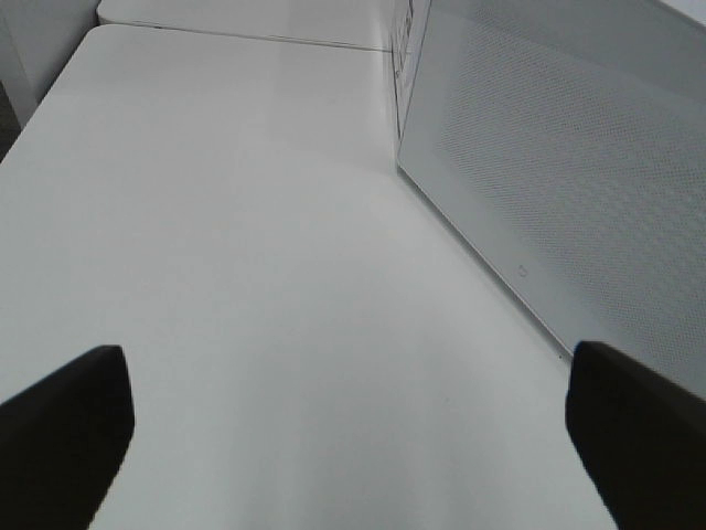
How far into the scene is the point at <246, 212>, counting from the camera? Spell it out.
seventeen inches
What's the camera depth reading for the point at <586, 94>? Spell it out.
twelve inches
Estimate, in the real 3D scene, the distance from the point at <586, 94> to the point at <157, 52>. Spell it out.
eighteen inches
